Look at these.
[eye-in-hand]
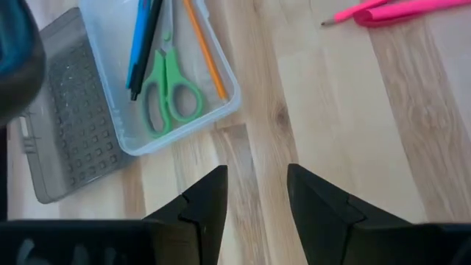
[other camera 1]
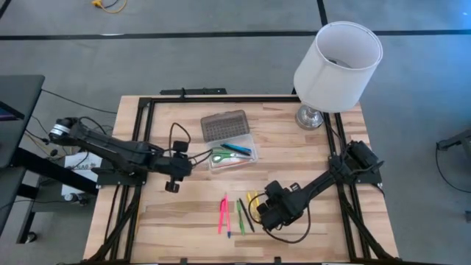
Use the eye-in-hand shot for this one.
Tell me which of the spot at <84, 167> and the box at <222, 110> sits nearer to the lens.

the box at <222, 110>

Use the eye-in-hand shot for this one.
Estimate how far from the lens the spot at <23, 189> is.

12.8 in

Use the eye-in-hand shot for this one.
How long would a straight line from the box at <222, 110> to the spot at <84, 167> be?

7.9 in

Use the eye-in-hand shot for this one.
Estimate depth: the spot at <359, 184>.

8.2 in

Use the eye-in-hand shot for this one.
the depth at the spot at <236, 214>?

9.3 in

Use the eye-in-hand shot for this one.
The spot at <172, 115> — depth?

10.1 in

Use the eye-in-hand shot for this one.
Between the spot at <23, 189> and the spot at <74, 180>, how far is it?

3.9 in

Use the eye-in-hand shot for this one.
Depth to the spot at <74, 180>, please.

11.5 in

